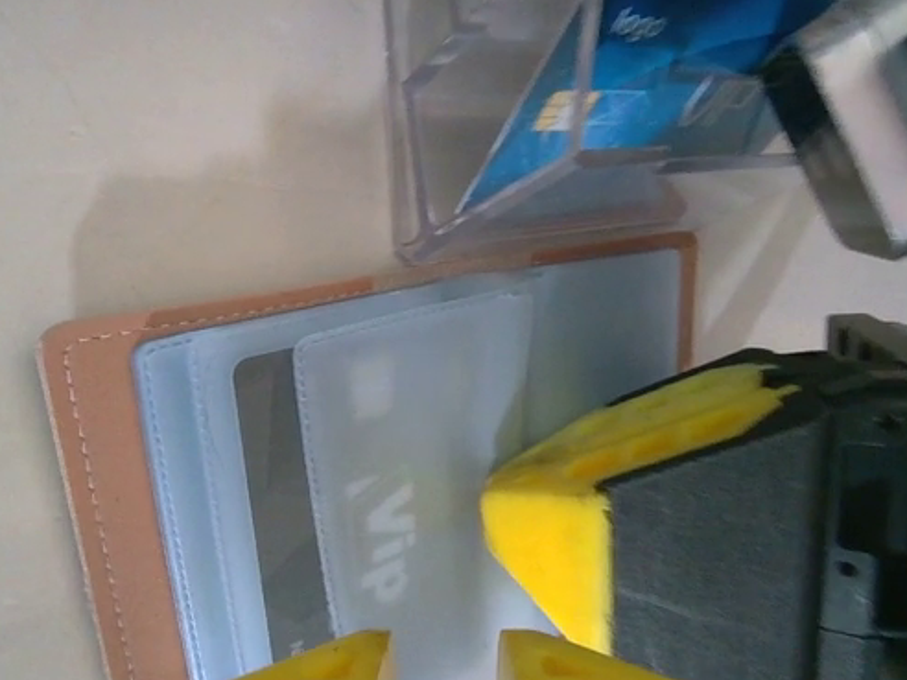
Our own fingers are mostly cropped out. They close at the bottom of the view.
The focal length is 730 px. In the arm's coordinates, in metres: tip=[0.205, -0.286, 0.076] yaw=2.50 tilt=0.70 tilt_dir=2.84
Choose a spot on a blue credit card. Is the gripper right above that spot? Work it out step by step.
Blue credit card: pixel (625, 37)
Spot straight below the gripper: (260, 530)
Error right in the image ≈ 0.061 m
Error up in the image ≈ 0.087 m
Image right, in the arm's axes = (cos(yaw), sin(yaw)) = (cos(2.50), sin(2.50)) = (-0.801, 0.598)
Image up, in the arm's axes = (-sin(yaw), cos(yaw)) = (-0.598, -0.801)
Move = error right × image right + error up × image up = 0.061 × (-0.801, 0.598) + 0.087 × (-0.598, -0.801) = (-0.101, -0.033) m
New position = tip + move = (0.205, -0.286) + (-0.101, -0.033) = (0.104, -0.319) m
Length of the move = √((-0.101)² + (-0.033)²) = 0.106 m
Lined up (within 0.02 m)? 0.106 ≥ 0.02, so no
